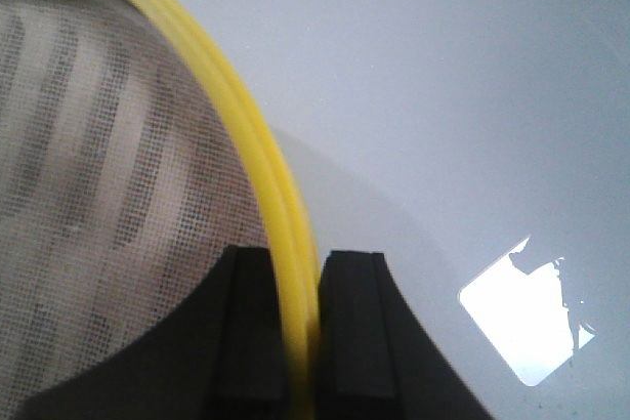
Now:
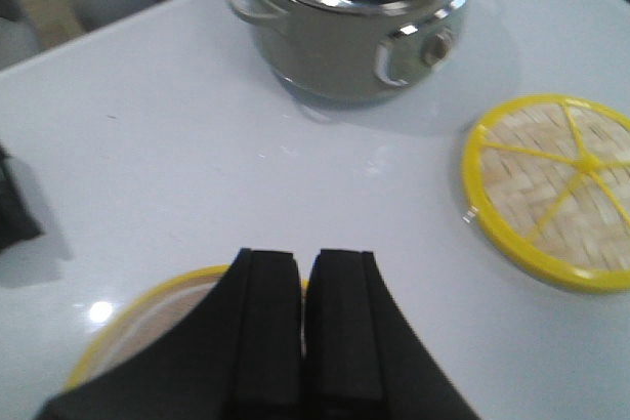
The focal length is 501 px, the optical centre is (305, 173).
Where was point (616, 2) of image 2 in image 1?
out of view
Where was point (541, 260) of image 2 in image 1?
out of view
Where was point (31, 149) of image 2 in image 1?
out of view
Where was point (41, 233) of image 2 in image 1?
out of view
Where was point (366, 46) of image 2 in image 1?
out of view
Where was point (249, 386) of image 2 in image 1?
on the gripper
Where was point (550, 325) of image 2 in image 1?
[603, 11]
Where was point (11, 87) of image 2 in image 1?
out of view
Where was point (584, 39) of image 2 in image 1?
out of view
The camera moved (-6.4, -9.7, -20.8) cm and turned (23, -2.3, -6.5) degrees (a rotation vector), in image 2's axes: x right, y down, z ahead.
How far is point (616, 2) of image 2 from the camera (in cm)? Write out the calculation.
In image 1: out of view, so can't triangulate
Estimated depth ≈ 68.5 cm
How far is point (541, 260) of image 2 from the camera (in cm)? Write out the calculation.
In image 1: out of view, so can't triangulate
Estimated depth ≈ 46.6 cm
